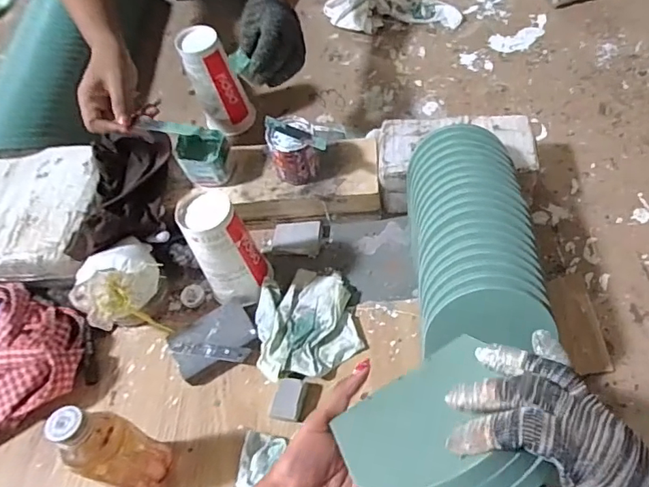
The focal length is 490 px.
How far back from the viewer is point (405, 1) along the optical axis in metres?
1.019

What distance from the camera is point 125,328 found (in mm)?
742

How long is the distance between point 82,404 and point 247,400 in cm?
20.6

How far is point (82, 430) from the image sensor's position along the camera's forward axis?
0.483 m

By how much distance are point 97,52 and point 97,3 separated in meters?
0.106

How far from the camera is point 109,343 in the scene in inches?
28.84

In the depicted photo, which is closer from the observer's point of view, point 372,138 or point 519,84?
point 372,138

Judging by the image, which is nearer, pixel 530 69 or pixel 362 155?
pixel 362 155

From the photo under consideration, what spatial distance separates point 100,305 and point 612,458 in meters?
0.559

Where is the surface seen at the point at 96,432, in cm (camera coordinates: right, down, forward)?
(-19.9, 16.8, 49.3)

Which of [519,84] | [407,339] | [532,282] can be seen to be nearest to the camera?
[532,282]

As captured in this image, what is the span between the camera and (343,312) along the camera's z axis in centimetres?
67.4

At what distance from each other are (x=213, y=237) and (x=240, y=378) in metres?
0.192

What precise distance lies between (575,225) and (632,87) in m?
0.332

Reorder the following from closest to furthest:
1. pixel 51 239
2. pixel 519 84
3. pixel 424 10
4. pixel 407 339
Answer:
pixel 407 339, pixel 51 239, pixel 519 84, pixel 424 10

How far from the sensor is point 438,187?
59.5cm

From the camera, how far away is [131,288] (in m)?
0.663

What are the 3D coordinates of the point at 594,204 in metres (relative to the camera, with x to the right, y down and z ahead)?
(0.418, -0.060, 0.708)

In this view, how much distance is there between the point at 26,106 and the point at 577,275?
886 mm

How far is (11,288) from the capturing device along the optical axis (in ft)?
2.454

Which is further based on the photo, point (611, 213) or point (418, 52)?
point (418, 52)

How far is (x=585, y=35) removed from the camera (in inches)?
35.94

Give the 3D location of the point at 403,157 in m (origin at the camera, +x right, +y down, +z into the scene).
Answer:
(0.115, -0.125, 0.700)
